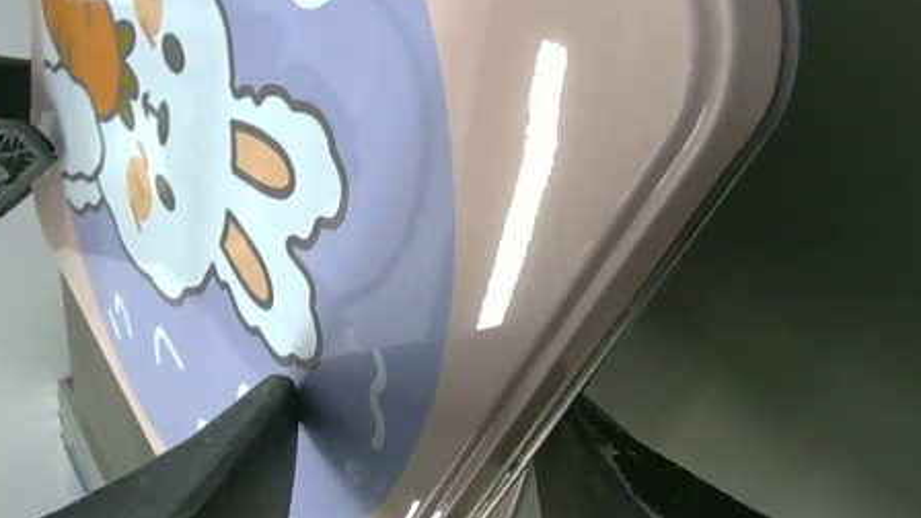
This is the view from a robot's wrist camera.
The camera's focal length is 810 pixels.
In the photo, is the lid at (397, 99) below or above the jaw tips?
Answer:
above
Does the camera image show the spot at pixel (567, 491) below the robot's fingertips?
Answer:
yes
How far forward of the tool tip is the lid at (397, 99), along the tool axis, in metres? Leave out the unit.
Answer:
0.005
